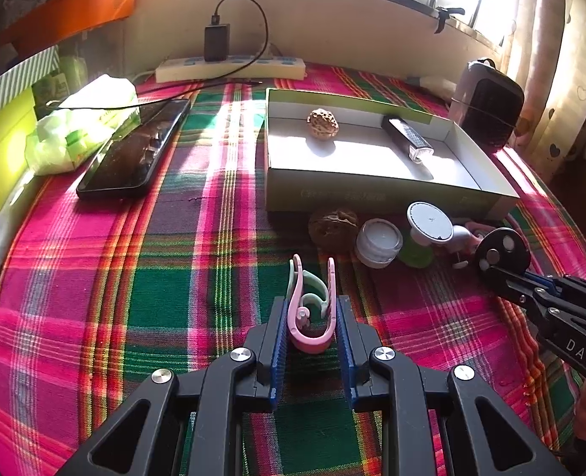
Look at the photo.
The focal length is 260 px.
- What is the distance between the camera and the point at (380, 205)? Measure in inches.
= 7.0
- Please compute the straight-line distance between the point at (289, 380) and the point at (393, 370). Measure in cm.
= 6.3
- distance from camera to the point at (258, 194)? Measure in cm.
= 18.8
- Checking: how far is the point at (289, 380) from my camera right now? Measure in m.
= 0.112
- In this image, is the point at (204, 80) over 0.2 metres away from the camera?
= Yep.
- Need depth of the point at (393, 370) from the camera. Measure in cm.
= 6.7
